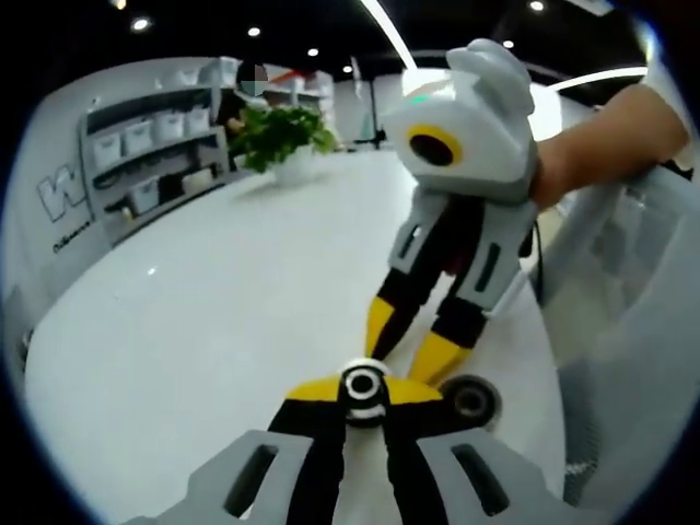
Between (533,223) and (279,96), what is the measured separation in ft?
12.108

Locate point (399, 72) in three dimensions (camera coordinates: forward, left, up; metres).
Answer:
(3.623, -0.897, 4.217)

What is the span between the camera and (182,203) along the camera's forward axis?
6.025 feet

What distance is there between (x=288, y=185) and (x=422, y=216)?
69.4cm

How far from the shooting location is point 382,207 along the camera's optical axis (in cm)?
43.6

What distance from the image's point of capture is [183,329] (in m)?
0.187

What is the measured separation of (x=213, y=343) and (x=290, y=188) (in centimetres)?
61.1

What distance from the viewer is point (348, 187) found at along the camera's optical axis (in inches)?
23.60

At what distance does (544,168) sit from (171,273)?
0.471 meters

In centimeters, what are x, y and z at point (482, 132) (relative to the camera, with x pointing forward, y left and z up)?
(7.5, -5.2, 5.7)

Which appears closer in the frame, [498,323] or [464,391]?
[464,391]

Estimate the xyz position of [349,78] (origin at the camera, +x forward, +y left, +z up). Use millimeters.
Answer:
(3784, 184, 4121)

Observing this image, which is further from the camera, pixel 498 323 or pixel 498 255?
pixel 498 323

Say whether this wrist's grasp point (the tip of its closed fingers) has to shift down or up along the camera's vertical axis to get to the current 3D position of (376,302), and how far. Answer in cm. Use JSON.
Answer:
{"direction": "up", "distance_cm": 3.6}

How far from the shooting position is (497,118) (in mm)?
73

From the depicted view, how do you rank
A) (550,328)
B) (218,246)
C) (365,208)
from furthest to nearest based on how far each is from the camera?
(365,208)
(218,246)
(550,328)

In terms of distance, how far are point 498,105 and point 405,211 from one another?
13.10 inches

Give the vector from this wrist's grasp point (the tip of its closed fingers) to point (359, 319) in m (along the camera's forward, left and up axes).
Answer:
(0.076, 0.002, 0.016)

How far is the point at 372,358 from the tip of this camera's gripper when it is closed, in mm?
31

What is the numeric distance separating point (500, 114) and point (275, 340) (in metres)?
0.212

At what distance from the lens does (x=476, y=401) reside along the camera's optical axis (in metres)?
0.101

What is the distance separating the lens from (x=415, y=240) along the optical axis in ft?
0.482

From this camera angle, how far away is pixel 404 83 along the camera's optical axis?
3.718m

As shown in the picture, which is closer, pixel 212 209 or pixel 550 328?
pixel 550 328

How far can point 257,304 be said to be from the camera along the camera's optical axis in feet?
0.713

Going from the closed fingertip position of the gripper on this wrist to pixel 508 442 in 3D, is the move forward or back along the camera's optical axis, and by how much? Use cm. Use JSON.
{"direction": "back", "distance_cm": 2.9}

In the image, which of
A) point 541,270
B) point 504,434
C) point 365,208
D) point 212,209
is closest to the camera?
point 504,434
